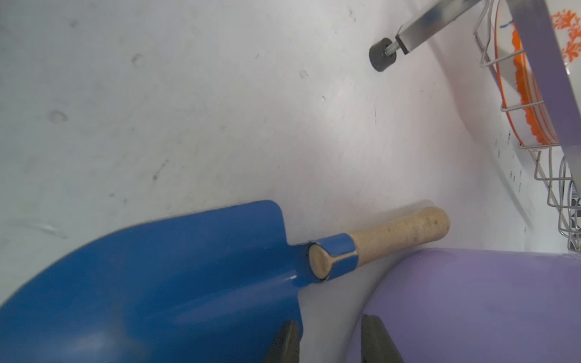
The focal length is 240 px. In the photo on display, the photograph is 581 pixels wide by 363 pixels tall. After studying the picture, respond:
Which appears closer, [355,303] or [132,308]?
[132,308]

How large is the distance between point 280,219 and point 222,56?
0.071 meters

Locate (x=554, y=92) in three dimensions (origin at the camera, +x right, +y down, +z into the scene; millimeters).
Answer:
(141, -45, 113)

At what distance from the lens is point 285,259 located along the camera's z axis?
0.341ft

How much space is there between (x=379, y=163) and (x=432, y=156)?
65 mm

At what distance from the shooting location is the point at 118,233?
0.081m

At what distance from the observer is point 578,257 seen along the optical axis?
3.28 inches

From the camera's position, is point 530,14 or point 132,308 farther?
point 530,14

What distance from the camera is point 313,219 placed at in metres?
0.122

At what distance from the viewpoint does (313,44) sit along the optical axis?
0.133 m

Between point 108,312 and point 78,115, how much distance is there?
0.058 metres

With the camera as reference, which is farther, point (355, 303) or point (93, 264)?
point (355, 303)

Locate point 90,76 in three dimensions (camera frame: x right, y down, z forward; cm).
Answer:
(-6.5, -3.2, 8.7)

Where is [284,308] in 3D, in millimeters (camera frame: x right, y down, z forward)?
(-2, 51, 100)

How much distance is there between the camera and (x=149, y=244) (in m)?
0.082

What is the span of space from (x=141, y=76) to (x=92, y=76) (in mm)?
13

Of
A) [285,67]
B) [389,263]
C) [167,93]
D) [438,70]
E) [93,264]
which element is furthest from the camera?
[438,70]

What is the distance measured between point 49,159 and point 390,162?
0.524ft

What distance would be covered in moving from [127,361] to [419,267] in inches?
5.20

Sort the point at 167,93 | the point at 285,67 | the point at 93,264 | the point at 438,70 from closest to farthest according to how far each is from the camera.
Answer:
the point at 93,264, the point at 167,93, the point at 285,67, the point at 438,70

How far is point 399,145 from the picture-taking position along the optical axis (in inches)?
6.37

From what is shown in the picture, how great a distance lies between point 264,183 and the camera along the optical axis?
11.2cm

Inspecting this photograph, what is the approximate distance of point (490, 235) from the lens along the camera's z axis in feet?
0.728
